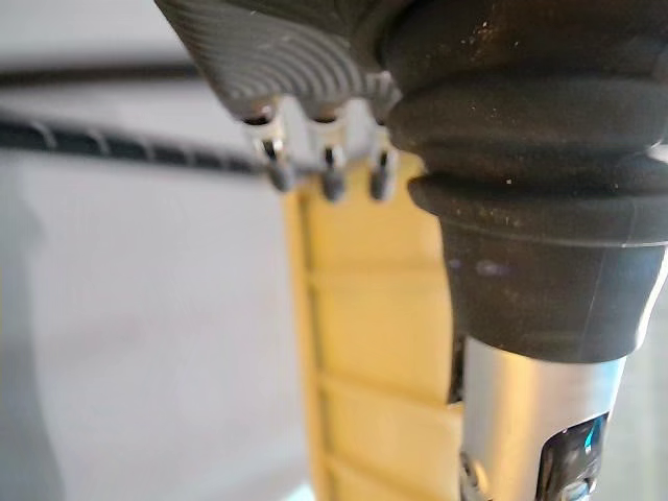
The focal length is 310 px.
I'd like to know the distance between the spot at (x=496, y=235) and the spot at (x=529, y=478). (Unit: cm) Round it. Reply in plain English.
Straight line: 8cm.
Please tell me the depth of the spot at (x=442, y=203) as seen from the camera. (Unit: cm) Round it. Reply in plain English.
Maybe 7cm.
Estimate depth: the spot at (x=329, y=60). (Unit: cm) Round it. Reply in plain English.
Approximately 9cm.
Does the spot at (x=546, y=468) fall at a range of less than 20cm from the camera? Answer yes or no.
Yes.
